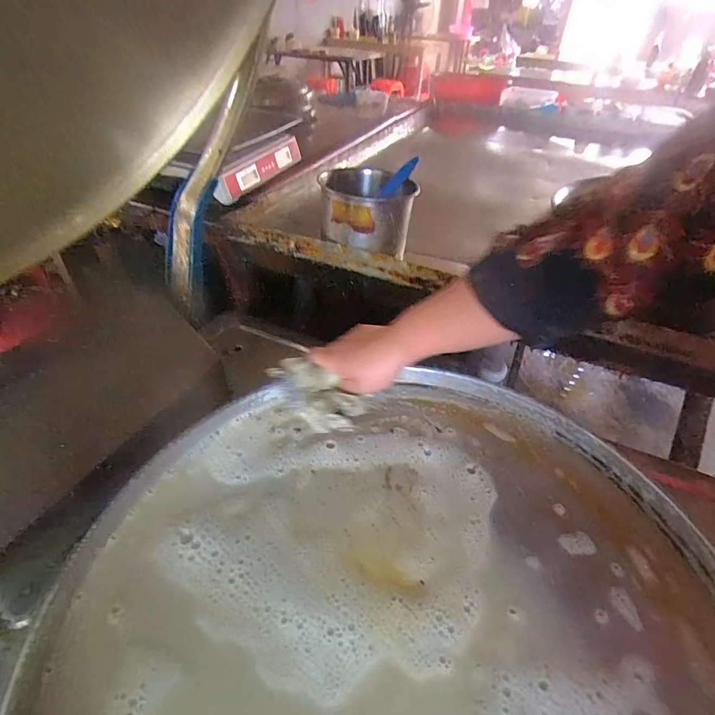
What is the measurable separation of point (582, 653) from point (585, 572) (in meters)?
0.06

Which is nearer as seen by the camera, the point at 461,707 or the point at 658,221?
the point at 658,221

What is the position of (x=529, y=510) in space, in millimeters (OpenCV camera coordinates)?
(162, 145, 399)

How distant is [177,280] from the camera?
1.631 ft

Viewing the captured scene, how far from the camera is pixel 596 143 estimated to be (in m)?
1.42

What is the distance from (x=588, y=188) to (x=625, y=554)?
583 mm

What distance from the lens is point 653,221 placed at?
25.6cm

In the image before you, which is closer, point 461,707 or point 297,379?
point 461,707

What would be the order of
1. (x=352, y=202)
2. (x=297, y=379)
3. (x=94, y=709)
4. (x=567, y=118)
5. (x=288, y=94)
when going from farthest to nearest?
(x=567, y=118)
(x=288, y=94)
(x=352, y=202)
(x=297, y=379)
(x=94, y=709)

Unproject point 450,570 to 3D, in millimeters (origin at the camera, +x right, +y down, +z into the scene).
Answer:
(78, 181, 357)

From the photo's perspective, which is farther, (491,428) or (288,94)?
(288,94)

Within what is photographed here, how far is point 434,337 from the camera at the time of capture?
41.9 centimetres

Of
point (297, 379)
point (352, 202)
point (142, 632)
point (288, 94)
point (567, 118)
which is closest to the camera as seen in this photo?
point (142, 632)

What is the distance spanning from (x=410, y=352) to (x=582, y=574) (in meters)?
0.24

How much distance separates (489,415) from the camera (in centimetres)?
49.4

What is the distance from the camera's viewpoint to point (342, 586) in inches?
13.59

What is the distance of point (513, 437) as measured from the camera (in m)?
0.47

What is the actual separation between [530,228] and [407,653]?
0.34m

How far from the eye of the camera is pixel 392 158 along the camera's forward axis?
1240mm

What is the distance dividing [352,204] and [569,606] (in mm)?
523

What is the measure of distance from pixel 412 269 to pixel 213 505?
1.326 feet

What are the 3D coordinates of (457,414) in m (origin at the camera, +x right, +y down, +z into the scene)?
(0.116, 0.066, 0.492)

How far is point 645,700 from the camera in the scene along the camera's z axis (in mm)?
297
